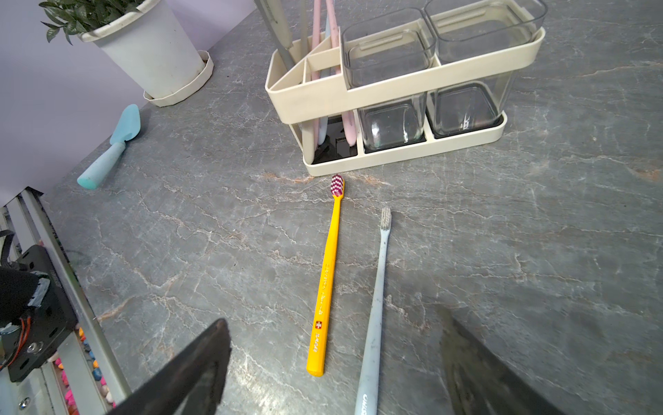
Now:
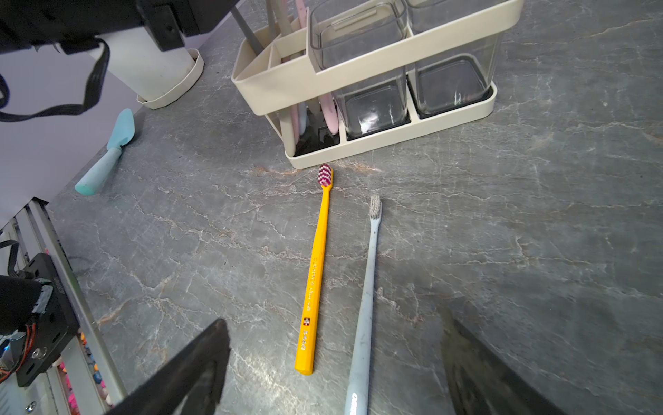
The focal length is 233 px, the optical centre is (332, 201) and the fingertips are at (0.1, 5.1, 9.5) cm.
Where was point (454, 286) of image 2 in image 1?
[459, 297]
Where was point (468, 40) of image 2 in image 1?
[487, 74]
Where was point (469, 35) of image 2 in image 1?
[489, 69]
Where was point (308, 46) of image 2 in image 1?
[342, 66]
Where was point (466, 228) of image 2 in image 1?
[470, 244]
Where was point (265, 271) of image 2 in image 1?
[276, 275]
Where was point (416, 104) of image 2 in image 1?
[431, 124]
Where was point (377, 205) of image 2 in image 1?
[388, 217]
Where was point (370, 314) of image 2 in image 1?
[380, 320]
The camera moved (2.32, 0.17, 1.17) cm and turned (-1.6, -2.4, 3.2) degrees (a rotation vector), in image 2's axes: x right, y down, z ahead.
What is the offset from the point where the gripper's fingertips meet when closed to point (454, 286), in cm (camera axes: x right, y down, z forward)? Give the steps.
Same point in image 1: (459, 297)
Lens distortion: small
With the camera's turn undone = (459, 297) rotated by (1.6, 2.4, -3.2) degrees = (476, 284)
Parallax in x = 476 - 454 = 22 px
Pixels from centre = 476 - 332 = 144 px
Depth = (focal length × move right - pixels from centre × move ahead) / parallax = (233 × 2.32 - 144 × 1.17) / 22 = (540.56 - 168.48) / 22 = 372.08 / 22 = 16.9 cm
Right of the camera ≈ 8.8 cm
Down from the camera ≈ 5.8 cm
From the fingertips = (right, down, depth) - fingertips = (8.8, 5.8, 16.9) - (0.1, 5.1, 9.5) = (8.7, 0.7, 7.4) cm
Between the fingers? no
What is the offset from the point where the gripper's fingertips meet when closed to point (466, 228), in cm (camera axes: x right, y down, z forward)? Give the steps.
Same point in image 1: (470, 244)
Lens distortion: small
With the camera's turn undone = (470, 244) rotated by (1.6, 2.4, -3.2) degrees = (485, 230)
Parallax in x = 485 - 466 = 19 px
Pixels from centre = 485 - 332 = 153 px
Depth = (focal length × move right - pixels from centre × move ahead) / parallax = (233 × 2.32 - 153 × 1.17) / 19 = (540.56 - 179.01) / 19 = 361.55 / 19 = 19.0 cm
Right of the camera = (x - centre x) × depth / focal length = (466 - 332) × 19.0 / 233 = 10.9 cm
Down from the camera = (y - centre y) × depth / focal length = (228 - 201) × 19.0 / 233 = 2.2 cm
From the fingertips = (right, down, depth) - fingertips = (10.9, 2.2, 19.0) - (0.1, 5.1, 9.5) = (10.8, -2.9, 9.5) cm
Between the fingers? no
